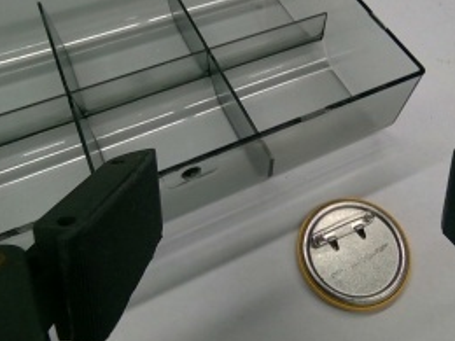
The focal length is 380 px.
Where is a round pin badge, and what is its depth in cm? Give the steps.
Position in the image: (350, 243)
Edge pixels: (298, 255), (408, 255)
Size in the image = 408 - 298 = 110 px
Physical size ≈ 4.2 cm
Distance from the camera = focal length × physical size / size in the image = 380 × 4.2 / 110 = 14.5 cm
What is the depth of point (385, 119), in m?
0.155
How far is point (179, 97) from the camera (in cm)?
17.4
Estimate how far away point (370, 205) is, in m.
0.156
